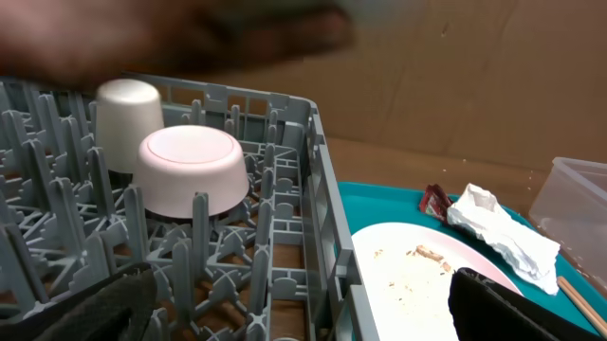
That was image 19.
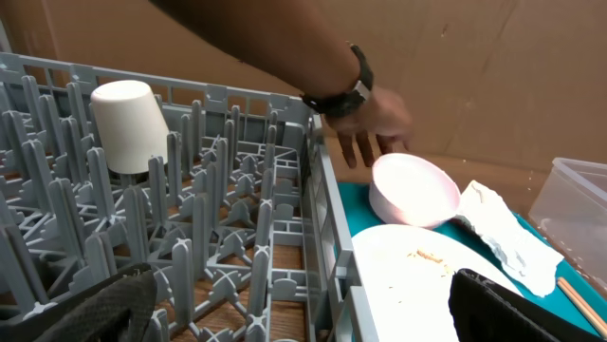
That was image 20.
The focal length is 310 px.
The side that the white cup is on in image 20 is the left.
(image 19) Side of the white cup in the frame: left.
